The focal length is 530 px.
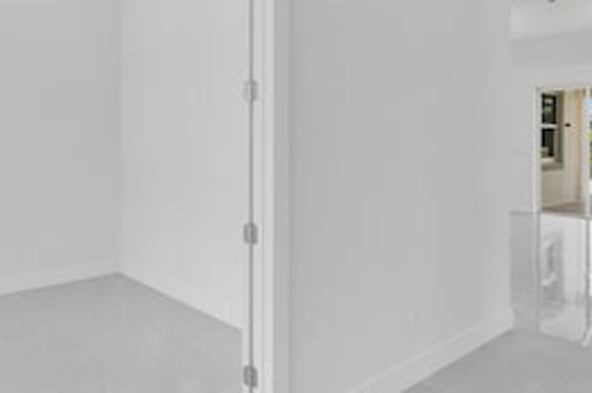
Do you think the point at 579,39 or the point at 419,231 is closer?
the point at 419,231

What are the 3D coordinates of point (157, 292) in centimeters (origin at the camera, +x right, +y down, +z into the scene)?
(-115, 77, 472)

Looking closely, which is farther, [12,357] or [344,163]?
[12,357]

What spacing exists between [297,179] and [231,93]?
1.77 m

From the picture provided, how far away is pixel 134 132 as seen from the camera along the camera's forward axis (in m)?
4.99

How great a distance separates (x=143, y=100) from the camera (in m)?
4.85

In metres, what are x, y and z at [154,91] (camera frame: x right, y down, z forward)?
(-1.22, -0.96, 4.69)

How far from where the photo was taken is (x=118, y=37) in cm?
505

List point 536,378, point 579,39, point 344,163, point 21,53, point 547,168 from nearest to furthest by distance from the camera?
point 344,163, point 536,378, point 21,53, point 579,39, point 547,168

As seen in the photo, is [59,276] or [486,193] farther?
[59,276]

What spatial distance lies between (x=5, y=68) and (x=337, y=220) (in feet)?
11.9

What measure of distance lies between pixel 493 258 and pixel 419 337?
0.86 metres

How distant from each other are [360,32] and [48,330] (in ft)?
9.64

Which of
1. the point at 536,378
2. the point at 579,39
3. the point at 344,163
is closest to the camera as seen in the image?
the point at 344,163

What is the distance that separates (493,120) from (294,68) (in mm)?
1682

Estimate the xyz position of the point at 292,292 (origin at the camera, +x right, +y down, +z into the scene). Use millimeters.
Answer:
(-2, 378, 2280)

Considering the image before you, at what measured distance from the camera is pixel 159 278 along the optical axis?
15.6ft

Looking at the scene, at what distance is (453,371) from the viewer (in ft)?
9.86

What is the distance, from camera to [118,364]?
10.8 feet

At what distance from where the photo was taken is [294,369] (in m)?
2.33

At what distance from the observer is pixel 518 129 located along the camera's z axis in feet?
27.5

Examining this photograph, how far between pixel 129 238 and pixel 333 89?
135 inches

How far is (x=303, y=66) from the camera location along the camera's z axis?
7.16 ft
